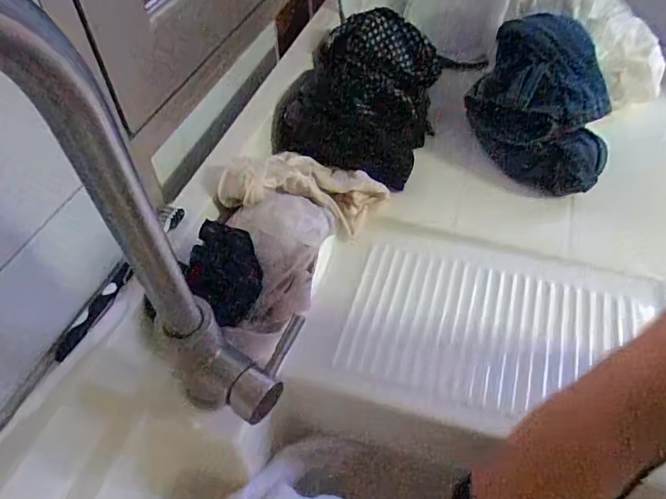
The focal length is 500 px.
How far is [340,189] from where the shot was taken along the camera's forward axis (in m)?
0.604

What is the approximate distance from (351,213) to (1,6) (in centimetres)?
46.8

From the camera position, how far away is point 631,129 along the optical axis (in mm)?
782

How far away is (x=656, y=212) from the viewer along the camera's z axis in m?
0.890

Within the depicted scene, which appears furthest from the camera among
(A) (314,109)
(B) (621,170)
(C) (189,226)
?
(B) (621,170)

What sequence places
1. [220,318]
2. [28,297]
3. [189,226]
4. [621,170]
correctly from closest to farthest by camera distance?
[28,297] < [220,318] < [189,226] < [621,170]

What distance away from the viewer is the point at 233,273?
48.7 cm

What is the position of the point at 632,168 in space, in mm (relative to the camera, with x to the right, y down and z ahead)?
(499, -134, 835)

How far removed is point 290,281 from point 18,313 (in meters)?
0.235

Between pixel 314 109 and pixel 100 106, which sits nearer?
pixel 100 106

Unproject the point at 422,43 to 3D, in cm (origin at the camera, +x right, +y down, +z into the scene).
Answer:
(13.3, -30.4, 74.0)

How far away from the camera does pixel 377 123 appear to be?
703 millimetres

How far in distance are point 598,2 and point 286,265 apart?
0.572 meters

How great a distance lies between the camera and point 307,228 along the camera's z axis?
533 mm

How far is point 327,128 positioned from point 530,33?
282mm

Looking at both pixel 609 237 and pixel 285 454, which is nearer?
pixel 285 454

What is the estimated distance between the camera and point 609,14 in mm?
686

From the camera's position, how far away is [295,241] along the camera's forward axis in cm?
52.5

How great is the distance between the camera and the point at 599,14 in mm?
680

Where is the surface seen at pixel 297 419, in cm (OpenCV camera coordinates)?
(-3.6, 17.0, 50.5)

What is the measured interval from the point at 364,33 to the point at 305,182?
10.28 inches

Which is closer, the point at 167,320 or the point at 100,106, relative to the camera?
the point at 100,106

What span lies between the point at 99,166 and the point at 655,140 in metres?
0.860
